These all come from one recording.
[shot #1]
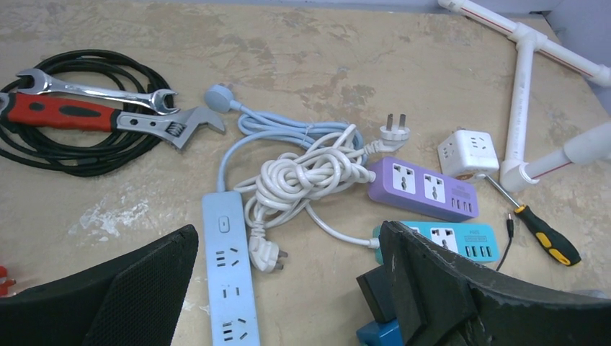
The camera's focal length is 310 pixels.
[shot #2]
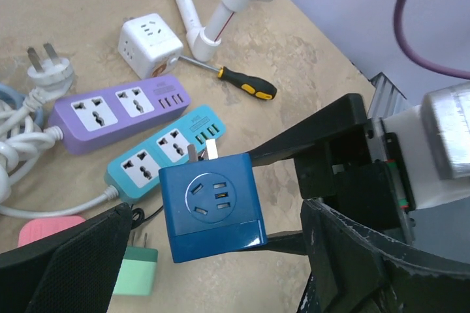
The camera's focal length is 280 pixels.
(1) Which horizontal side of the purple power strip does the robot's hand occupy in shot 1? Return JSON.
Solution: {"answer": "left"}
